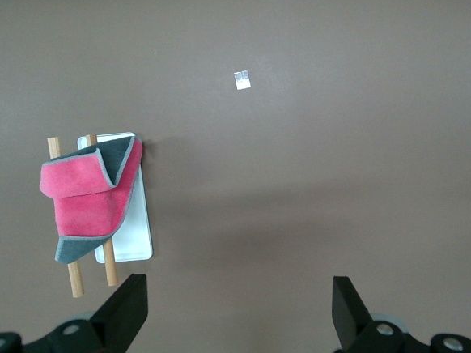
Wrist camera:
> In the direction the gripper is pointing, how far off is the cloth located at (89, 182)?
around 286 mm
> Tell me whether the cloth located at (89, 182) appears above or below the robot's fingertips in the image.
above
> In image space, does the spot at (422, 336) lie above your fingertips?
nope
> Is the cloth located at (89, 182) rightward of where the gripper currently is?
nope
